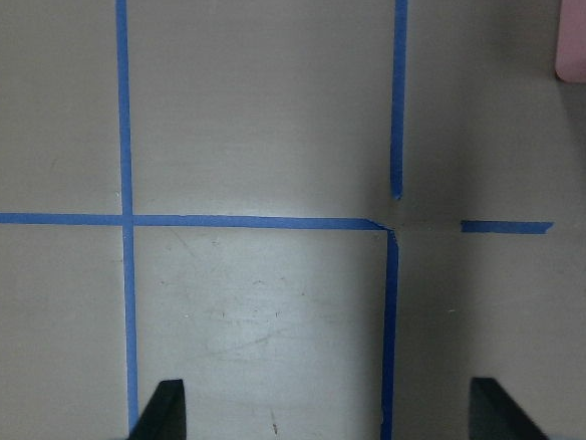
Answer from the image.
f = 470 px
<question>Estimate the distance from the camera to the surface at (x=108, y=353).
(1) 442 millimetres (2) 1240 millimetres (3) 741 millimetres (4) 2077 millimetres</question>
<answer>1</answer>
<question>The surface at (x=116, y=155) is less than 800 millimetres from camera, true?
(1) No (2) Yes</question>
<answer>2</answer>
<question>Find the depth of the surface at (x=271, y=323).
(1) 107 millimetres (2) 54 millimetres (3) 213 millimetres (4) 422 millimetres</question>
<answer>4</answer>
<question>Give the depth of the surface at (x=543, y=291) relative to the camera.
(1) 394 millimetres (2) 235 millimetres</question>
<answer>1</answer>
